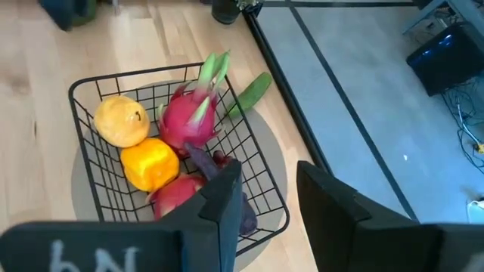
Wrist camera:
- Could the gripper sweep through the whole left half of the photo and hit the yellow pepper seen at (x=149, y=166)? Return JSON.
- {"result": "yes"}
- If you cut the picture in two and binned the half without the yellow pepper seen at (x=149, y=166), which half, right or left, did you bin? Return JSON.
- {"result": "right"}
- Sorting items by how far they are from the camera, closest first, does the yellow pepper seen at (x=149, y=166) come after the green cucumber seen at (x=249, y=94)? Return JSON.
- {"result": "no"}
- If pixel rows were numbered from the bottom of the photo upward, which of the yellow pepper seen at (x=149, y=166) or the green cucumber seen at (x=249, y=94) would sit on a lower-numbered row? Return JSON.
- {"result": "the yellow pepper"}
- If the lemon seen at (x=122, y=121) were moved to the other side of the green cucumber seen at (x=249, y=94), which way would it travel in the picture, left or right? Return JSON.
- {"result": "right"}
- If the photo were read like a map with north at the top, which of the lemon seen at (x=122, y=121) or the yellow pepper seen at (x=149, y=166) would be further north? Return JSON.
- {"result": "the lemon"}
